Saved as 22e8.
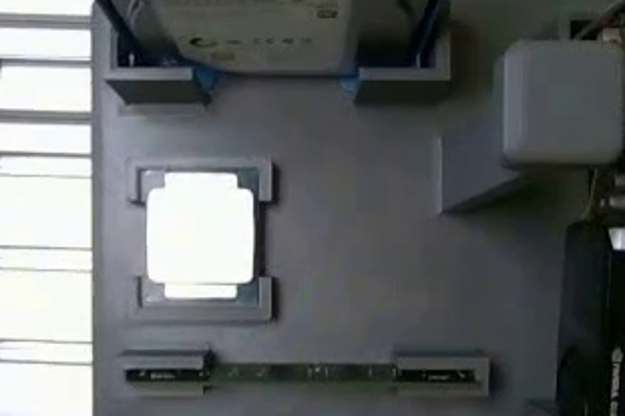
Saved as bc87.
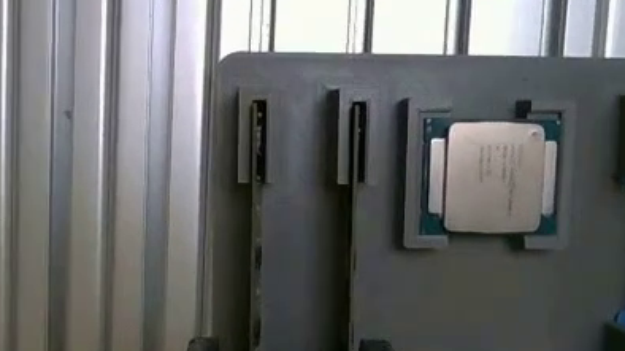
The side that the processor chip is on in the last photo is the right.
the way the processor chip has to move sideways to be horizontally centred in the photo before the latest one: right.
